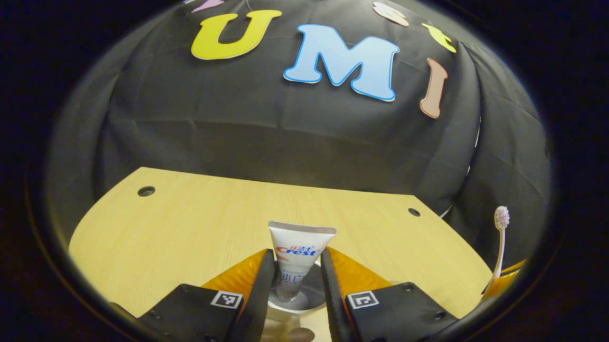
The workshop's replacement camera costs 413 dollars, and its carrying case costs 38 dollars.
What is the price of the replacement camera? The replacement camera costs 413 dollars.
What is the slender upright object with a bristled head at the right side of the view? It is a toothbrush.
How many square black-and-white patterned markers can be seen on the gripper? There are two square markers.
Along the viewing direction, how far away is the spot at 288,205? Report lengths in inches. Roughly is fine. 18
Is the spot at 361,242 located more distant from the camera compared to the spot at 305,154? No
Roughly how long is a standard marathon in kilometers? About 42 kilometers
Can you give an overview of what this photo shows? A gripper reaches over a pale wooden table, with a white Crest toothpaste tube between its fingers. A toothbrush stands at the right side, and colorful letters hang on a black curtain behind the table.
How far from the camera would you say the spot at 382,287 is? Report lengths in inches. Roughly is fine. 3
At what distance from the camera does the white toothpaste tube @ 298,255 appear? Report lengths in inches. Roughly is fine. 4
